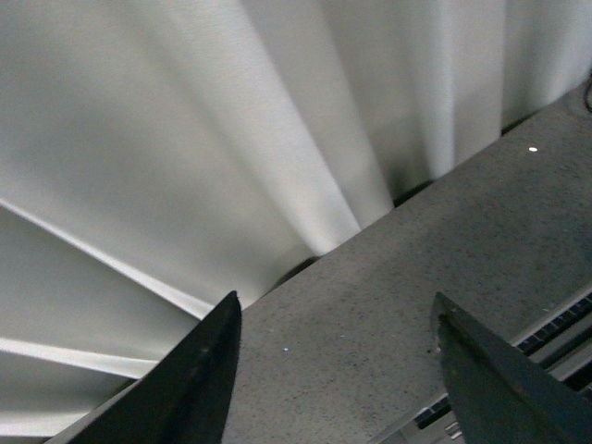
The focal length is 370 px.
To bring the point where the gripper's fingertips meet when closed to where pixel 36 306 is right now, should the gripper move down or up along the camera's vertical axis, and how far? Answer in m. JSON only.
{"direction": "down", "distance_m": 0.045}

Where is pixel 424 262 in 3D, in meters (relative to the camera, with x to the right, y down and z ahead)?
(0.143, 0.038, 0.411)

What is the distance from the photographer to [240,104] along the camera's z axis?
268mm

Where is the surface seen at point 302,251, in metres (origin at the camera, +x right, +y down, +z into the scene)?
(0.008, 0.030, 0.479)

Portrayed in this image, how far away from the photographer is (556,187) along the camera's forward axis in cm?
39.9

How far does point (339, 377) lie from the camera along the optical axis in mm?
379

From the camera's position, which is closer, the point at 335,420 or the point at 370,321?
the point at 335,420

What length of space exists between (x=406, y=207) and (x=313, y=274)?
0.142 metres

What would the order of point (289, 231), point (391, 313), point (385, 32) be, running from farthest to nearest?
point (289, 231) > point (391, 313) > point (385, 32)

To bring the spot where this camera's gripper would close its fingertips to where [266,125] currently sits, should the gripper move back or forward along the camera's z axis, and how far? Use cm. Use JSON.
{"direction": "forward", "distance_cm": 18.4}

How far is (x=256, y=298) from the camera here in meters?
0.470

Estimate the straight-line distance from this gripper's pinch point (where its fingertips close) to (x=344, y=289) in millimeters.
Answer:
336

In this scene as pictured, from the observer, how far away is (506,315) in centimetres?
35.0

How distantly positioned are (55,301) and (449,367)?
33.8cm

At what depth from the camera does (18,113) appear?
0.211 metres

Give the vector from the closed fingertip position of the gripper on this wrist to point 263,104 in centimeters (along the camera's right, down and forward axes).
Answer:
(-3.2, -11.0, 16.4)

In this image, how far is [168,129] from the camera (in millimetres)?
294

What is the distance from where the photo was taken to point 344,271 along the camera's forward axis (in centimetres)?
44.3

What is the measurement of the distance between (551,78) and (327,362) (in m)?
0.418

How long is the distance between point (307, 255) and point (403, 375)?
18.7cm

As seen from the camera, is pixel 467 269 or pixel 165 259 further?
pixel 467 269

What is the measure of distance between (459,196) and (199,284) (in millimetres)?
314

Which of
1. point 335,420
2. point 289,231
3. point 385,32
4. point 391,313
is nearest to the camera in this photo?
point 385,32

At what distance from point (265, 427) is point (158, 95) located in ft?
1.087

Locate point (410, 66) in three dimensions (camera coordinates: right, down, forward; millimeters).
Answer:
(109, -154, 349)

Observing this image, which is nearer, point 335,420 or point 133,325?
point 335,420

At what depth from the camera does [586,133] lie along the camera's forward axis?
418 mm
